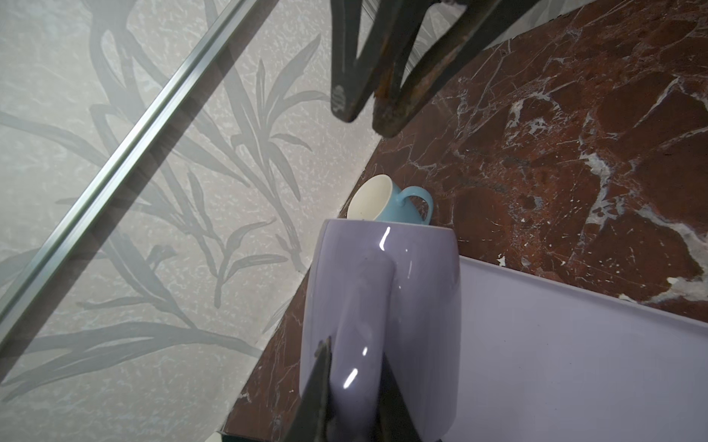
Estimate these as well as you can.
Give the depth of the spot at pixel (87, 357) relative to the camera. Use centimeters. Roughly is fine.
44
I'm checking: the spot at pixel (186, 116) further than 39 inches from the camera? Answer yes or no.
No.
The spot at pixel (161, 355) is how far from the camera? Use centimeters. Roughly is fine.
50
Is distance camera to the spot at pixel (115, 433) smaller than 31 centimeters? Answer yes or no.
No.
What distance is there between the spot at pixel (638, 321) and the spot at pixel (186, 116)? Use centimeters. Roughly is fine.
66
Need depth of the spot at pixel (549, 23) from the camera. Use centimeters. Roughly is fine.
42
